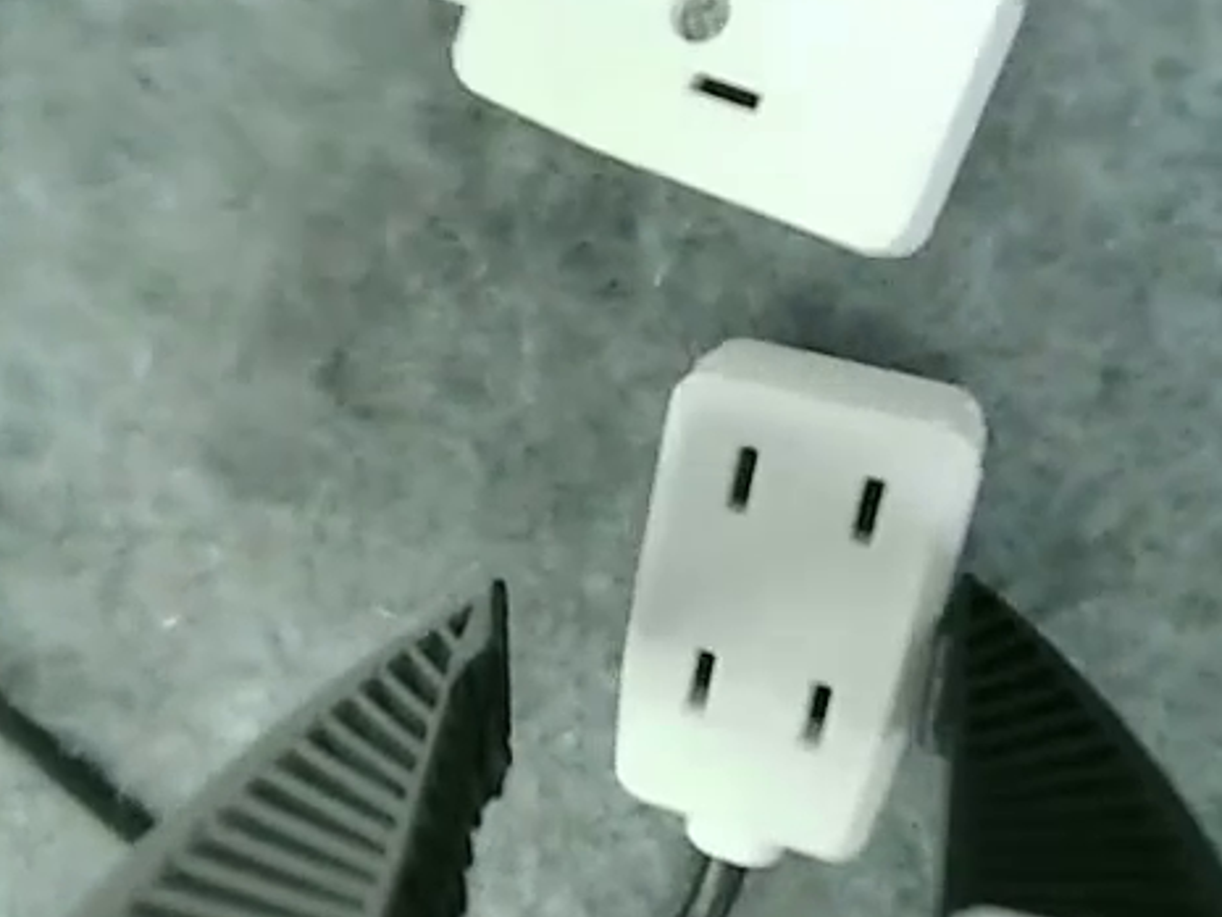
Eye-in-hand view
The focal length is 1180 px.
The span of the white two-prong plug near (815, 476) from edge to edge is 2.9 cm.
The maximum extent of the white two-prong plug near (815, 476) is roughly 5.4 cm.
